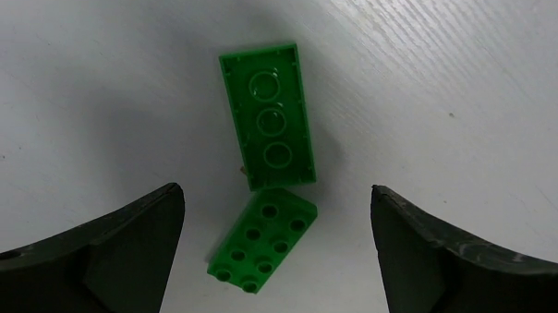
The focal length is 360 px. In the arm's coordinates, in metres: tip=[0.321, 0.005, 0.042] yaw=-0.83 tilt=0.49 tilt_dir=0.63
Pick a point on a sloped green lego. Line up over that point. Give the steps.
Sloped green lego: at (275, 218)
Going straight down, the gripper lands at: (274, 171)
Error right in the picture: about 0.000 m
Error up in the picture: about -0.025 m
Picture right, in the arm's axes = (cos(yaw), sin(yaw)) = (cos(-0.83), sin(-0.83)) = (0.675, -0.738)
Picture up, in the arm's axes = (-sin(yaw), cos(yaw)) = (0.738, 0.675)
Move = error right * picture right + error up * picture up = 0.000 * (0.675, -0.738) + (-0.025) * (0.738, 0.675) = (-0.018, -0.017) m
Target = tip + move = (0.321, 0.005) + (-0.018, -0.017) = (0.303, -0.012) m
Distance to move = sqrt((-0.018)^2 + (-0.017)^2) = 0.025 m
Lined up already (within 0.02 m)? 0.025 >= 0.02, so no
